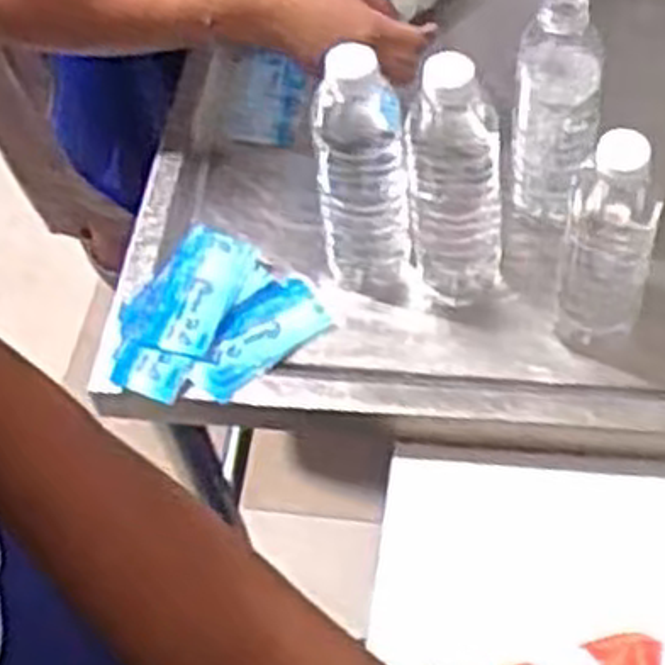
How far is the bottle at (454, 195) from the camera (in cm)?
81.7
